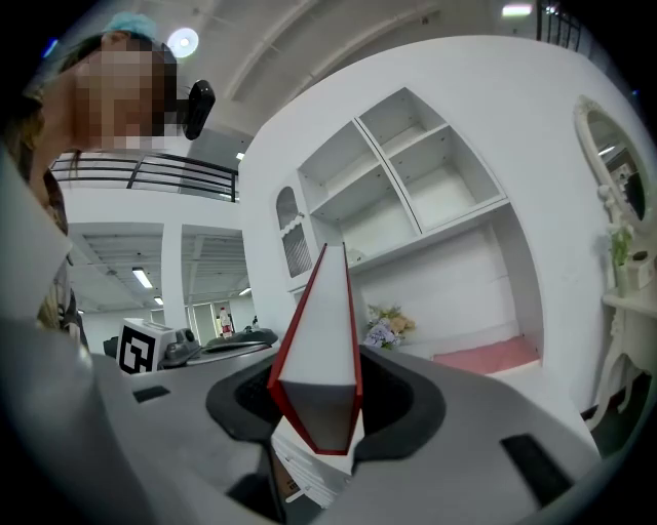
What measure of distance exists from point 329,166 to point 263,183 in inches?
41.26

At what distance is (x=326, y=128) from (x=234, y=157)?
278.3 centimetres

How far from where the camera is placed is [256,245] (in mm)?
1569

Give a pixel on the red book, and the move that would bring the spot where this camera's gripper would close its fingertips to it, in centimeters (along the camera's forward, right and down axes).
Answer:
(320,337), offset (-2.0, 0.1, -1.0)

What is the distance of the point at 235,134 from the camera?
2.060 m

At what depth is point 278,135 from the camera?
4.361 feet

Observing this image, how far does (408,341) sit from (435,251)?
442 mm

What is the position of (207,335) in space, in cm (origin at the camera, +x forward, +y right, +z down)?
(438.2, -436.9, 250.8)

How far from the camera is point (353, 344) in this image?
85 mm

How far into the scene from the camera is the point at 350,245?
850 mm

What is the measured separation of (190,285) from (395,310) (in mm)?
4644

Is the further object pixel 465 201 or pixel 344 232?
pixel 344 232

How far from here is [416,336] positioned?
2.101 feet

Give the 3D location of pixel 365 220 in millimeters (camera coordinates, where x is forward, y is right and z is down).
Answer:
(788, 183, -233)

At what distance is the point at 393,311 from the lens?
706 millimetres

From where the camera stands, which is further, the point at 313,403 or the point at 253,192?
the point at 253,192

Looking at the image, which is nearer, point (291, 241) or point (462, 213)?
point (462, 213)

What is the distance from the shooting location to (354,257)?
70.6 cm

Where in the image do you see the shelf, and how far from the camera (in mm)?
(432, 195), 585 mm
